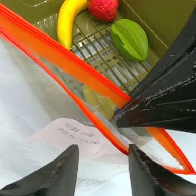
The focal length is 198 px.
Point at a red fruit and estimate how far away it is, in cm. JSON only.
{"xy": [103, 8], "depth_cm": 41.7}
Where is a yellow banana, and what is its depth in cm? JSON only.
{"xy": [67, 20], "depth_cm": 42.1}
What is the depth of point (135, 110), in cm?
14.2
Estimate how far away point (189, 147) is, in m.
0.40
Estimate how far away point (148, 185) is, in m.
0.08
